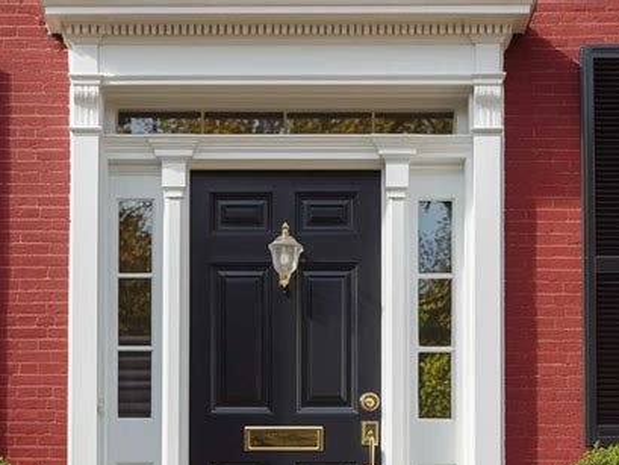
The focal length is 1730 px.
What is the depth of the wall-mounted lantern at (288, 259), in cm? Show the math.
Endpoints: (284, 222), (286, 289)
Actual size ≈ 33.7 cm
Size in pixels = √((286 - 284)² + (289 - 222)²) = 67 px
Depth = focal length · actual size / size in pixels = 1730 · 33.7 / 67 = 870.2 cm
